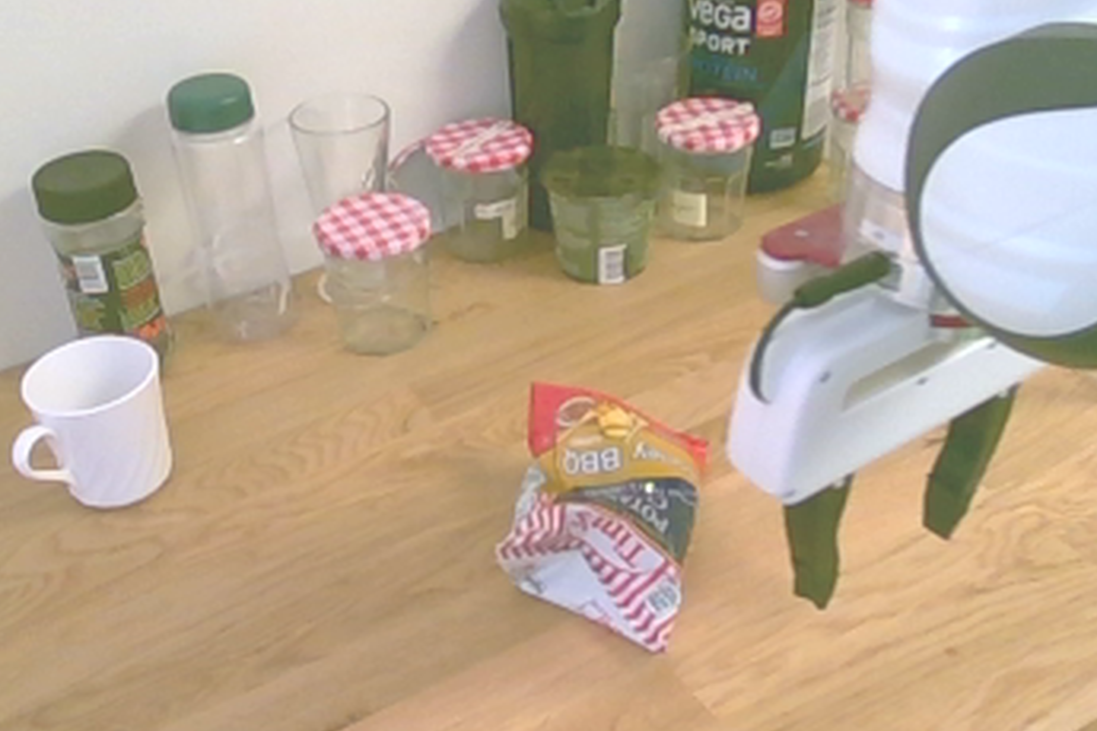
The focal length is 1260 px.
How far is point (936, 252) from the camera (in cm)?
37.8
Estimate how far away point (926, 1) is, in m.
0.439
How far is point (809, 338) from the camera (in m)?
0.495
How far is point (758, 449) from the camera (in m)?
0.521
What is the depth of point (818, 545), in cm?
58.7
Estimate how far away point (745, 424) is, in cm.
52.4
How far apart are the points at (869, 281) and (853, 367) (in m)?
0.034
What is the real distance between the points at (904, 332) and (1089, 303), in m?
0.159
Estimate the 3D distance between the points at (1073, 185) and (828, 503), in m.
0.245
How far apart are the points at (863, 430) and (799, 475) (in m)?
0.036
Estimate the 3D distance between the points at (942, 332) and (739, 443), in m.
0.093
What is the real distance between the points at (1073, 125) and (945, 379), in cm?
22.4
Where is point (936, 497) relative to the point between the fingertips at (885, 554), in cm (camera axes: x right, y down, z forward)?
3.0, -2.8, 1.1
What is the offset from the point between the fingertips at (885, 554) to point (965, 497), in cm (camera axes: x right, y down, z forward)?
3.7, -2.9, -0.6
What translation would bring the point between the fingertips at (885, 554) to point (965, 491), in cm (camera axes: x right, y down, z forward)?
3.7, -3.2, -0.8
